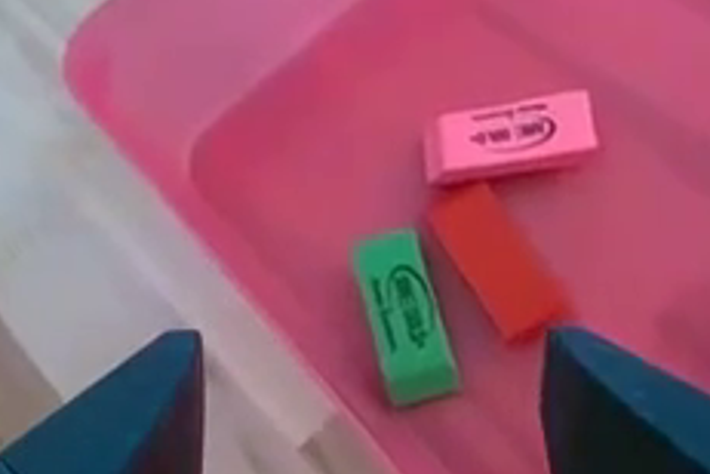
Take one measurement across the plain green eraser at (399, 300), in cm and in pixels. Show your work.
Physical size ≈ 4.9 cm
Opposite edges: (380, 235), (427, 397)
Size in pixels = √((427 − 380)² + (397 − 235)²) = 169 px
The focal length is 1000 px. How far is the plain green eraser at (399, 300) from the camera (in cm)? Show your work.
Distance from the camera = focal length × physical size / size in pixels = 1000 × 4.9 / 169 = 29.0 cm
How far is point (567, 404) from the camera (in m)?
0.099
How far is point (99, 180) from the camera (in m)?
0.341
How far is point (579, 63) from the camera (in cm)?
31.3
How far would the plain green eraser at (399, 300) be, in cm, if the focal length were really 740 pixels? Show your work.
Distance from the camera = focal length × physical size / size in pixels = 740 × 4.9 / 169 = 21.5 cm
